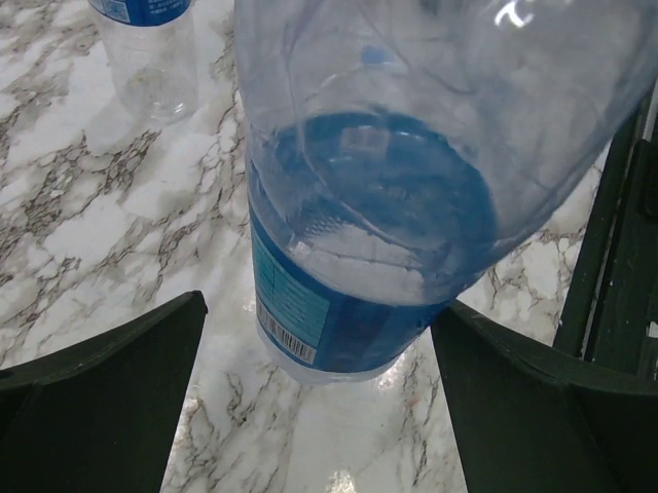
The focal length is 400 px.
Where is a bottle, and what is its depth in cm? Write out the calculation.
Location: (147, 35)
Edge pixels: (110, 63), (194, 56)
Size in pixels = √((194 - 110)² + (63 - 56)²) = 84 px
Real size ≈ 5.9 cm
Depth = focal length × real size / size in pixels = 400 × 5.9 / 84 = 28.1 cm
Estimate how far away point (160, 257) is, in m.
0.297
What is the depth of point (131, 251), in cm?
29.4
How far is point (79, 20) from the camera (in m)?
0.358
